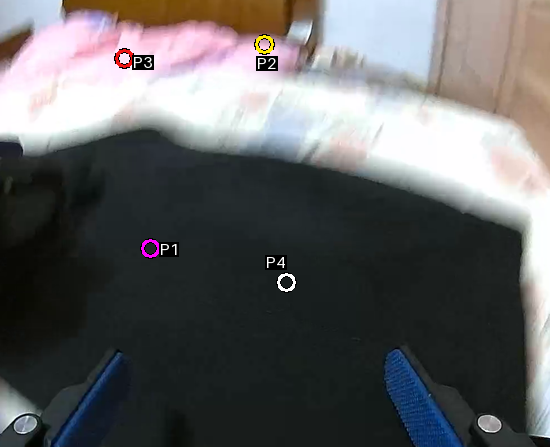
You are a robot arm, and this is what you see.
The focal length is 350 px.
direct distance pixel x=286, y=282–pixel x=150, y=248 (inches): 3.7
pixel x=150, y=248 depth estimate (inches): 8.5
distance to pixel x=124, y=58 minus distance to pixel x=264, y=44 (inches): -12.4
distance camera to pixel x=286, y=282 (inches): 7.4
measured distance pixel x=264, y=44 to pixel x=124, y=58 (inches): 23.9
